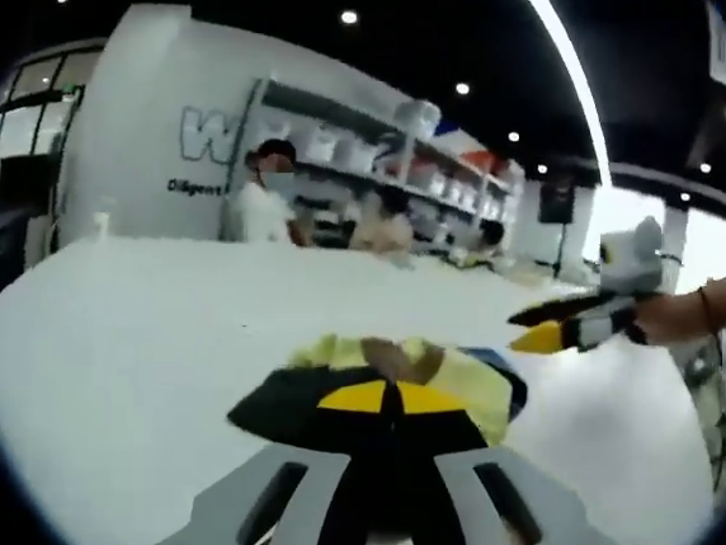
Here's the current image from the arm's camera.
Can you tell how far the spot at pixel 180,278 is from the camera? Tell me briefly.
It's about 32.3cm away.
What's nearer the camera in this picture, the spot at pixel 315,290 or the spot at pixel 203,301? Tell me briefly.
the spot at pixel 203,301
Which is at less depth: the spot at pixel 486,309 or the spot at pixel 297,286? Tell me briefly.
The spot at pixel 297,286 sits closer.
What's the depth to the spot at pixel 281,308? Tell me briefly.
Its depth is about 34.0cm.
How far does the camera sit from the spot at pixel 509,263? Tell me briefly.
That's 130.4cm.
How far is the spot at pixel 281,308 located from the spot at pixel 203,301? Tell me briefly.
Roughly 10.3cm.
